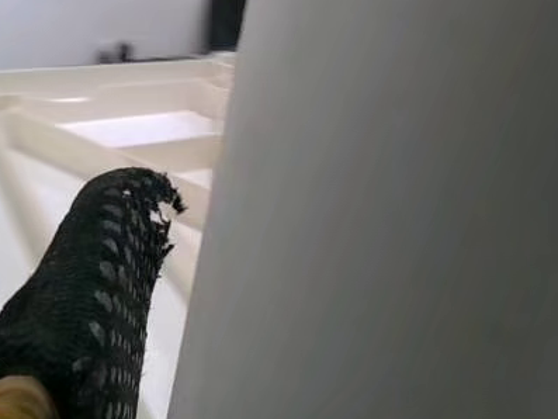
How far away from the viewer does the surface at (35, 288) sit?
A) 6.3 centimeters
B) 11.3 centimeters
A) 6.3 centimeters
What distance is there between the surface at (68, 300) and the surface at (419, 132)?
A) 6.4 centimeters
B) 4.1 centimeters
B) 4.1 centimeters
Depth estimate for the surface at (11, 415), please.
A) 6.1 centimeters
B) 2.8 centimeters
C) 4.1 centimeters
A) 6.1 centimeters
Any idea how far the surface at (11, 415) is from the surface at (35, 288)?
1.4 centimeters.
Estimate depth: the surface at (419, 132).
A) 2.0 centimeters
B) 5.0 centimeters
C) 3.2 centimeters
B) 5.0 centimeters
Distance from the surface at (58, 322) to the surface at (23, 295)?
0.6 centimeters.
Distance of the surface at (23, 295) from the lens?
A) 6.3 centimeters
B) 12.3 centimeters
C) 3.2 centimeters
A) 6.3 centimeters
